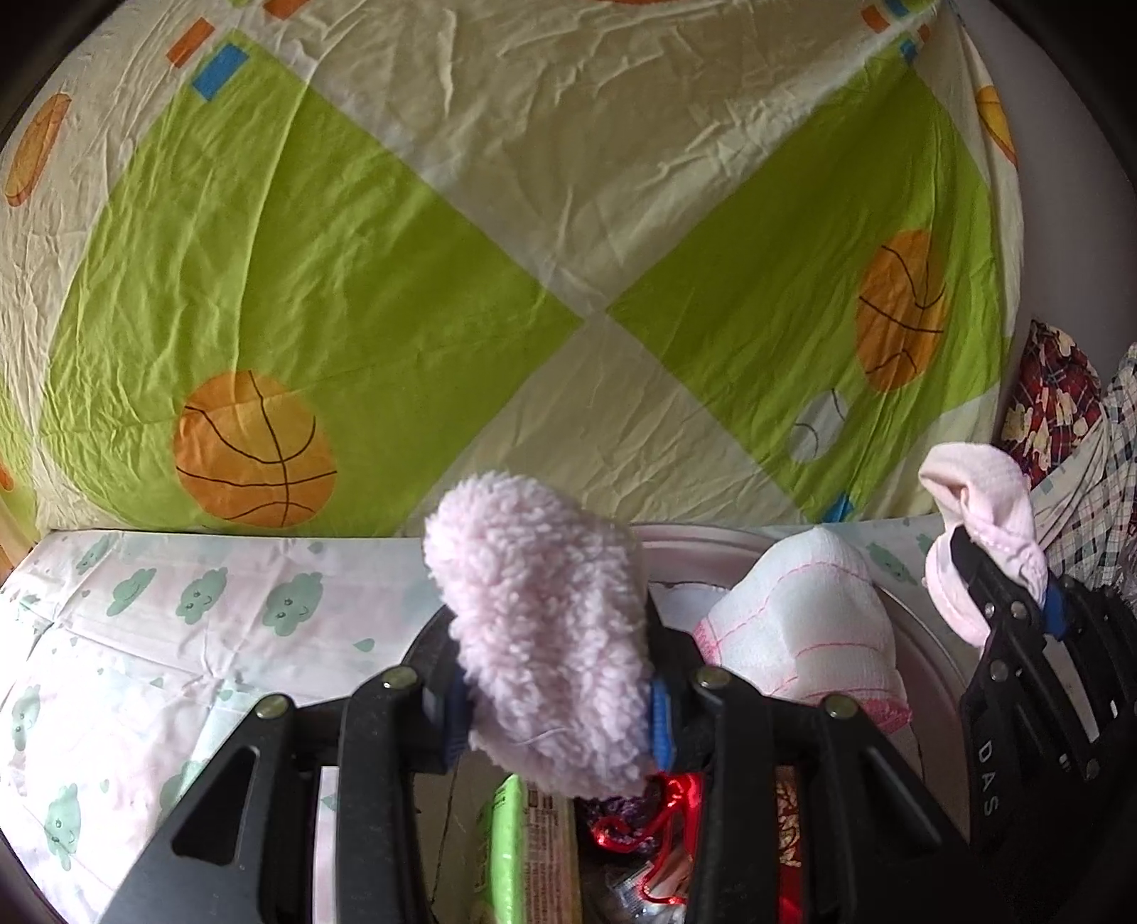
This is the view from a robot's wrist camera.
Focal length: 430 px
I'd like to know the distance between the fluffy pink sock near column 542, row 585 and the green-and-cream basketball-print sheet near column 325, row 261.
22.9 centimeters

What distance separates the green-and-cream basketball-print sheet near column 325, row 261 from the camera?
20.2 centimeters

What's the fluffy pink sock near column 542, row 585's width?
4.0 centimeters

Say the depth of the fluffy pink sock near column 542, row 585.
9.1 centimeters

